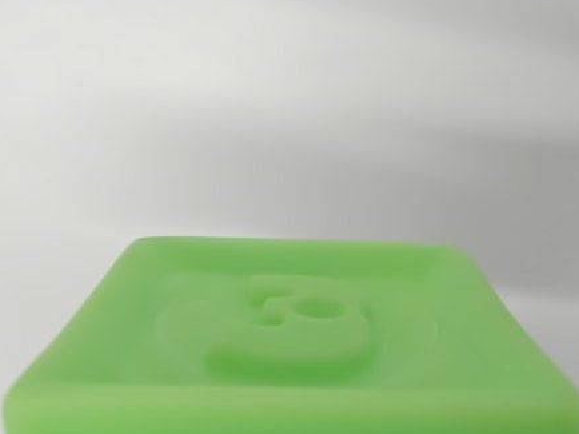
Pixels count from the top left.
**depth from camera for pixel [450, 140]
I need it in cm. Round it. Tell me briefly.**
It's roughly 24 centimetres from the lens.

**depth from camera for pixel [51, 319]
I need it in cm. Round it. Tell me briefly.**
It's roughly 26 centimetres from the lens.

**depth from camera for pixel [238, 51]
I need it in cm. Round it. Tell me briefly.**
It's roughly 24 centimetres from the lens.

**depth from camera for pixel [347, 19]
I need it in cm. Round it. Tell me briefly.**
It's roughly 23 centimetres from the lens.

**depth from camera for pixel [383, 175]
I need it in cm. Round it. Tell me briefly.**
It's roughly 24 centimetres from the lens.

